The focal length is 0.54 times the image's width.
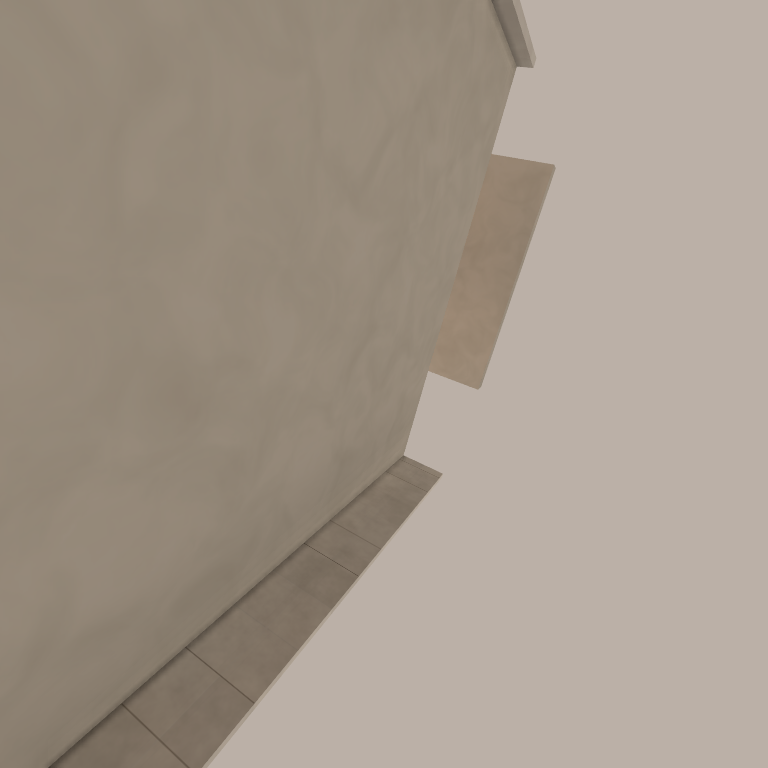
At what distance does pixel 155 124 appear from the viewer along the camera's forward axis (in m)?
1.02

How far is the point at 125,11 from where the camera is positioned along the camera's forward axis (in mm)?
892

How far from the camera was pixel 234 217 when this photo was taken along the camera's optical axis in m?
1.33

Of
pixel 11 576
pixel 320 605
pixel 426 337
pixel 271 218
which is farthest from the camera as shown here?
pixel 426 337

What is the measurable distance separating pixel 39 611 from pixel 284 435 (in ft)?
3.48

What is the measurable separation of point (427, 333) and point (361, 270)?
1386 mm

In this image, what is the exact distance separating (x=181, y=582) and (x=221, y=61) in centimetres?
183.2

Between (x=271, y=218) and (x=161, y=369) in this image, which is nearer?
(x=161, y=369)

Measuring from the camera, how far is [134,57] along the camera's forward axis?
936 millimetres

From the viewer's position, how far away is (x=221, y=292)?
1.39 meters

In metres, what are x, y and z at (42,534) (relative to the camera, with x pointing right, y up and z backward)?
(-0.919, -0.405, -1.147)

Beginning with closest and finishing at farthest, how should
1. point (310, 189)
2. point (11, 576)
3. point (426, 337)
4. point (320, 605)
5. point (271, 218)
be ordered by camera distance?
1. point (11, 576)
2. point (271, 218)
3. point (310, 189)
4. point (320, 605)
5. point (426, 337)

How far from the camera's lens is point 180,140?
1.09m

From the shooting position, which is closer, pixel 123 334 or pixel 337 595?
pixel 123 334

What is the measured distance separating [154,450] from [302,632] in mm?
1350

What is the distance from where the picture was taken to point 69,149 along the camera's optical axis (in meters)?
0.89

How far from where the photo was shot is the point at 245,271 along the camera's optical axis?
145.3 centimetres

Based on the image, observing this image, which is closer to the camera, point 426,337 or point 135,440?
point 135,440

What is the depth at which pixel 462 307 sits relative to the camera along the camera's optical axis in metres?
6.51

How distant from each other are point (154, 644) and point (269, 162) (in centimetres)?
191.2

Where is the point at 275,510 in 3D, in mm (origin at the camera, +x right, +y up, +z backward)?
(-574, -669, -2253)

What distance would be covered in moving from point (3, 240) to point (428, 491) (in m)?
3.26

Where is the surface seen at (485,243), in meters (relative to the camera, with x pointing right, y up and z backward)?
(1.470, 2.034, -6.170)
